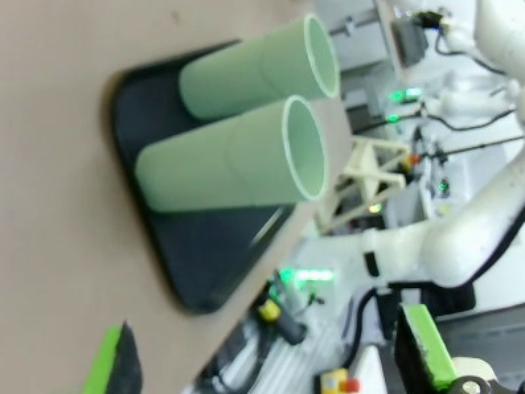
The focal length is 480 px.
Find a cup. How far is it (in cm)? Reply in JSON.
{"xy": [259, 157], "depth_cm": 36.7}
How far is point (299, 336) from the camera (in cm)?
90.9
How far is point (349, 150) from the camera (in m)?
1.06
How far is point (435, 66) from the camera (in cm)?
277.2
